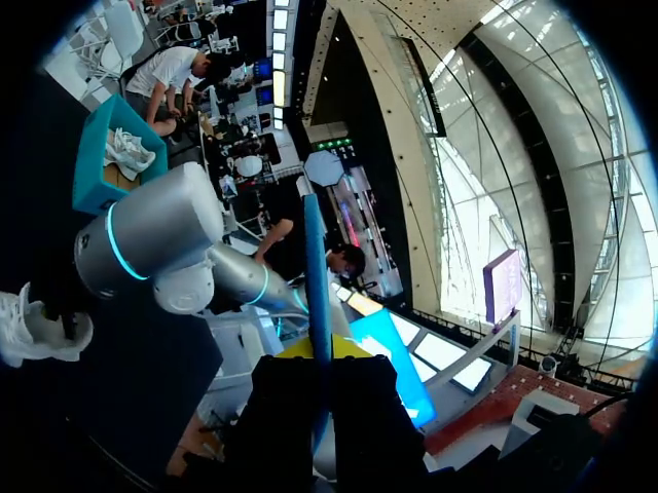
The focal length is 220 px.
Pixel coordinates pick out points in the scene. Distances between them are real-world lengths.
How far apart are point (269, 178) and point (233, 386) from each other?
5.625 meters

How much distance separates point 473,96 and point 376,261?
215.55 inches

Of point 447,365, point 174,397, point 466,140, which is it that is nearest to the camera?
point 174,397

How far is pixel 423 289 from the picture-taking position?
5.857m

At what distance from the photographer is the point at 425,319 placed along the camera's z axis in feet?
17.796

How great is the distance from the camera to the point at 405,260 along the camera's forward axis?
6.042 meters

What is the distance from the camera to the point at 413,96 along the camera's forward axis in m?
4.277

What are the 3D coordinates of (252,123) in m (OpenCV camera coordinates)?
(-2.380, -4.071, 5.773)

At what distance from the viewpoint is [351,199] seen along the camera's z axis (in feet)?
21.256

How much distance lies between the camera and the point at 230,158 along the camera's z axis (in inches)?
89.90

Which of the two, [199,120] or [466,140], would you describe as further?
[466,140]

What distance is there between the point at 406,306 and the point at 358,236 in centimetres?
264.0

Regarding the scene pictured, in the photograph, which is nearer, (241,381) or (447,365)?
(241,381)

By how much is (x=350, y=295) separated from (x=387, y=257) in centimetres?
171.0

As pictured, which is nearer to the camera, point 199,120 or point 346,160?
point 199,120

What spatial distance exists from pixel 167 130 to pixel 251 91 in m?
5.397

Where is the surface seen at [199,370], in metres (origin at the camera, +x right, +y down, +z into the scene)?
(-0.486, 0.454, 0.636)

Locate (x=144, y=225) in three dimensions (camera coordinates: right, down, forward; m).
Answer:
(-0.167, -0.024, 0.145)

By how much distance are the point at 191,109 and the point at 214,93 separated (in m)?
1.190

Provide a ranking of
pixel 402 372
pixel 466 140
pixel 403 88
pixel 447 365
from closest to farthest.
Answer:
pixel 402 372, pixel 447 365, pixel 466 140, pixel 403 88

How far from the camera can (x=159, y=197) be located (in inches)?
5.86

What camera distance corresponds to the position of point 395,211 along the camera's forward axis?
5854 mm

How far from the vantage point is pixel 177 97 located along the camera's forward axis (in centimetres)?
131.0
